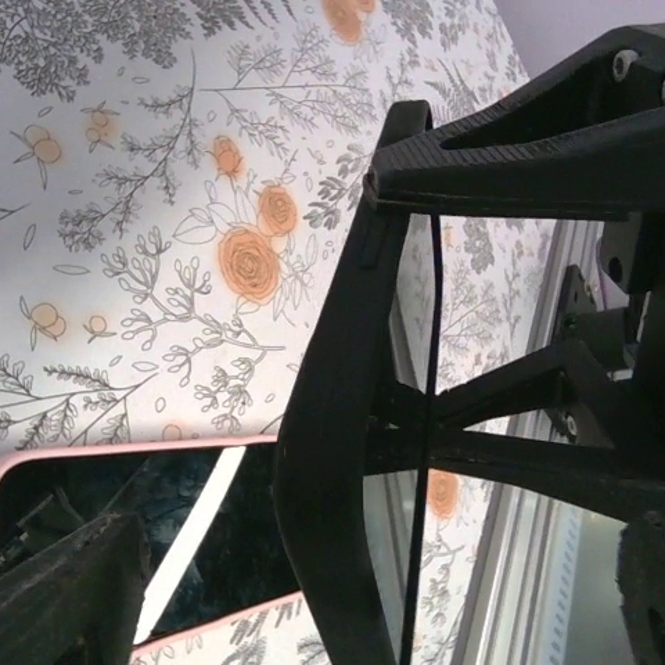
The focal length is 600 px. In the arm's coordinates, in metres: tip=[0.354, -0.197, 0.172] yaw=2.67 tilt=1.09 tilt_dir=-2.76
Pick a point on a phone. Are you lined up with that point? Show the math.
Phone: pixel (193, 484)
Going straight down, the gripper lands at: (7, 532)
Gap right in the image ≈ 0.068 m
Gap up in the image ≈ 0.017 m
Image right, in the arm's axes = (cos(yaw), sin(yaw)) = (cos(2.67), sin(2.67)) = (-0.891, 0.454)
Image up, in the arm's axes = (-sin(yaw), cos(yaw)) = (-0.454, -0.891)
Move = gap right * image right + gap up * image up = 0.068 * (-0.891, 0.454) + 0.017 * (-0.454, -0.891) = (-0.068, 0.016) m
Target = tip + move = (0.354, -0.197) + (-0.068, 0.016) = (0.286, -0.181) m
Distance to move = sqrt((-0.068)^2 + 0.016^2) = 0.070 m
Lined up (within 0.02 m)? 0.070 >= 0.02, so no
